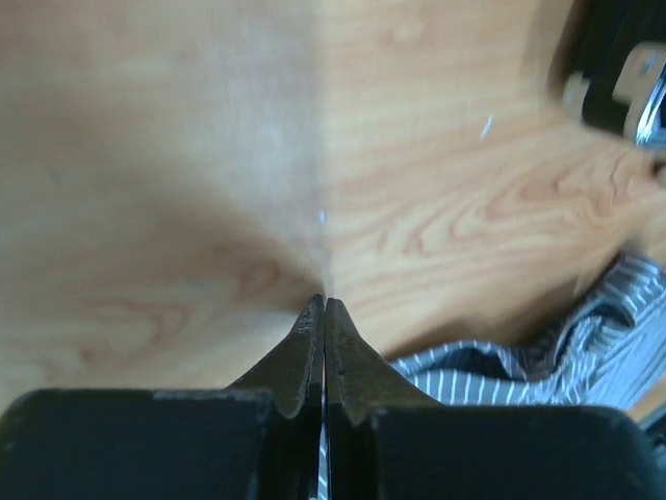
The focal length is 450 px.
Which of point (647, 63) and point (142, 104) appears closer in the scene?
point (142, 104)

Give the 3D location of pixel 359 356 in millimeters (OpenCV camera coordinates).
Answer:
(6, 22, 94)

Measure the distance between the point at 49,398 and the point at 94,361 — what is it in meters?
0.098

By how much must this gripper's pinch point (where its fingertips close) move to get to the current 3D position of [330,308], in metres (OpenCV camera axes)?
(0.002, -0.002, -0.019)

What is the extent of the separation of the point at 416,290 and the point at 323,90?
0.297 ft

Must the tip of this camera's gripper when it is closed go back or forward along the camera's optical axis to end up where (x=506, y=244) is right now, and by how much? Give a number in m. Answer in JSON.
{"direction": "forward", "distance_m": 0.042}

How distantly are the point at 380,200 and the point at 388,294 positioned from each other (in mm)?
42

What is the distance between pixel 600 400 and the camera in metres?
0.352

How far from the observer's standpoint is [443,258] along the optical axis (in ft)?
0.572

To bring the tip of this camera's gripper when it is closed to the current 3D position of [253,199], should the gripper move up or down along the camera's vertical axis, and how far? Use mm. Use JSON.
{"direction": "up", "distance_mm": 32}

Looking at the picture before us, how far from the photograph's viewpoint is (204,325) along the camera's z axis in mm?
133

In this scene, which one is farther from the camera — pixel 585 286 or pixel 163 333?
pixel 585 286

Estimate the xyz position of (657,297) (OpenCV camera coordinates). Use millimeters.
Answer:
(209, 31, 289)

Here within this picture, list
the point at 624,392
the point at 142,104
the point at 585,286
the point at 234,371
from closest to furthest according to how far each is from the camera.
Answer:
the point at 142,104 < the point at 234,371 < the point at 585,286 < the point at 624,392

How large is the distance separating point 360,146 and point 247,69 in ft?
0.130

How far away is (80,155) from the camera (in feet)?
0.309

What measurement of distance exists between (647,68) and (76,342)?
0.560 feet

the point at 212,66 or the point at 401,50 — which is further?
the point at 401,50

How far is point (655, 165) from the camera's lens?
0.729 feet

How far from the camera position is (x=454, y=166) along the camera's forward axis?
152 mm

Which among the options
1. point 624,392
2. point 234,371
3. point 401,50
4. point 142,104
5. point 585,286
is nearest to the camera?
point 142,104

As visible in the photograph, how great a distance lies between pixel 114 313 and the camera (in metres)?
0.116

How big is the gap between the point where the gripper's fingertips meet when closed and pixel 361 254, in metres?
0.021

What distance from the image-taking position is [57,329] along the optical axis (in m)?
0.111

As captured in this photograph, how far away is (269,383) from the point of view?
0.261 ft

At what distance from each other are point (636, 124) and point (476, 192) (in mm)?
52

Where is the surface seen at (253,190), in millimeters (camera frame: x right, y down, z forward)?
(-21, -16, 119)
